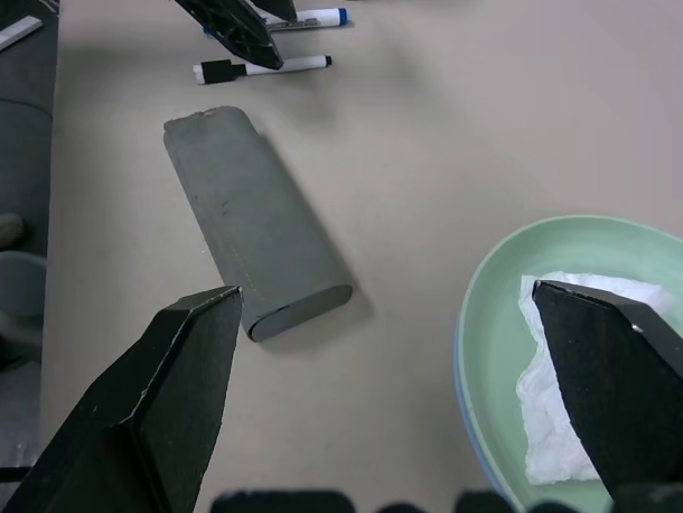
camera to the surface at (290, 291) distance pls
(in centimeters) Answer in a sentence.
The surface at (290, 291) is at a depth of 22.8 centimeters.
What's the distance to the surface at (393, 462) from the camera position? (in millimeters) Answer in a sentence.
The surface at (393, 462) appears at a camera distance of 207 millimeters.
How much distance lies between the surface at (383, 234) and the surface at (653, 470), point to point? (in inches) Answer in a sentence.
The distance from the surface at (383, 234) to the surface at (653, 470) is 8.6 inches.
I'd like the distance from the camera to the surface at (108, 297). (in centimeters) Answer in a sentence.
Measured from the camera, the surface at (108, 297) is 24.2 centimeters away.
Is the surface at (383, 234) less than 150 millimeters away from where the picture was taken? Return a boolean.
False
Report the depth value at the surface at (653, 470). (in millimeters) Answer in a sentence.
From the viewpoint of this photo, the surface at (653, 470) is 67 millimeters away.
